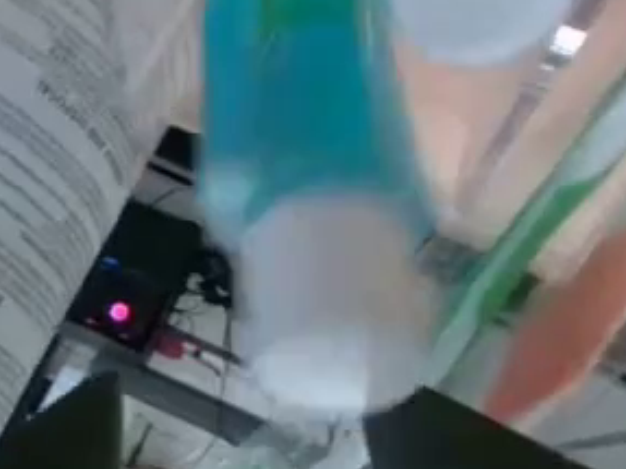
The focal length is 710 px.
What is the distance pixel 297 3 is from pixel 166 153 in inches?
7.48

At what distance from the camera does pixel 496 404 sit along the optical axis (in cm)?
12.0

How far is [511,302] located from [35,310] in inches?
4.31

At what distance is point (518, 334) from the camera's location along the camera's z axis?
0.400 ft

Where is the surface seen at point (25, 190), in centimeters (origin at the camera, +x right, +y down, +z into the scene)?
(-6.8, -1.1, 15.9)

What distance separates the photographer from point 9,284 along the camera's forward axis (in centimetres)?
15.7

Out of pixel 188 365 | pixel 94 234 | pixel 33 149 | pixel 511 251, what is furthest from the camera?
pixel 188 365

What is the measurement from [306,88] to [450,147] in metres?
0.163

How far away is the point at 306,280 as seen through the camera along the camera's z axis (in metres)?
0.079

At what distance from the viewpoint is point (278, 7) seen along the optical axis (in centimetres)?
9.9

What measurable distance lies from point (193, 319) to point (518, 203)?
8.290 feet

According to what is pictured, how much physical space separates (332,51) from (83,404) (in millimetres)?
56

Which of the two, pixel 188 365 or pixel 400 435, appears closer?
pixel 400 435

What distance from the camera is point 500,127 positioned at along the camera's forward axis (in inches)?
9.16

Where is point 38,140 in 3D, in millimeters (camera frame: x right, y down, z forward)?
(-66, -23, 162)

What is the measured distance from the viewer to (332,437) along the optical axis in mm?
131

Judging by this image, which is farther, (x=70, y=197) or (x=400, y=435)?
(x=70, y=197)

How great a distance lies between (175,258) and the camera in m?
2.358

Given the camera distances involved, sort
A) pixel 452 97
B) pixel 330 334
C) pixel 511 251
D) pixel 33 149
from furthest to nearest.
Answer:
pixel 452 97 → pixel 33 149 → pixel 511 251 → pixel 330 334

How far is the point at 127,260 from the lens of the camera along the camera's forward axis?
91.59 inches

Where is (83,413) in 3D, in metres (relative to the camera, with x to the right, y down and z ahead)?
(-0.028, 0.022, 0.083)

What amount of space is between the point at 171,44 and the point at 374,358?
15.0 cm
